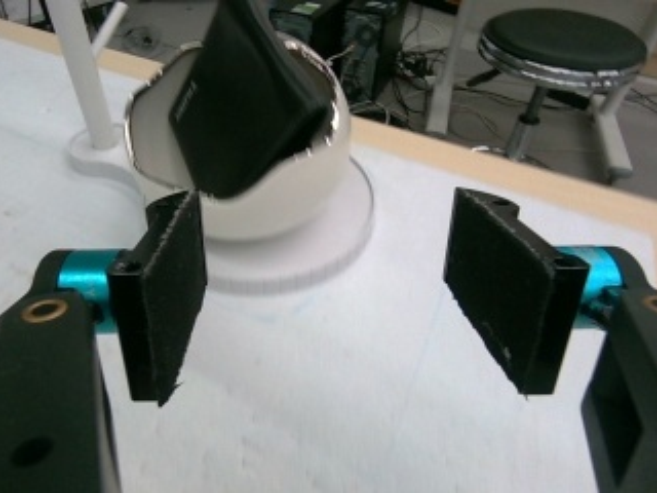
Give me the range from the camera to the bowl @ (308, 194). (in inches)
about 9.7 in
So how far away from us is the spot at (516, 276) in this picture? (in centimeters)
about 8.6 cm
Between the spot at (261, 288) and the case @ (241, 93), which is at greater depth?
the spot at (261, 288)
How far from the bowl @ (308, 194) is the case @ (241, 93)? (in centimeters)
about 6.5 cm
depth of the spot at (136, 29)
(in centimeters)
about 210.3 cm
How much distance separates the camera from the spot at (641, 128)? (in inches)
about 69.1 in
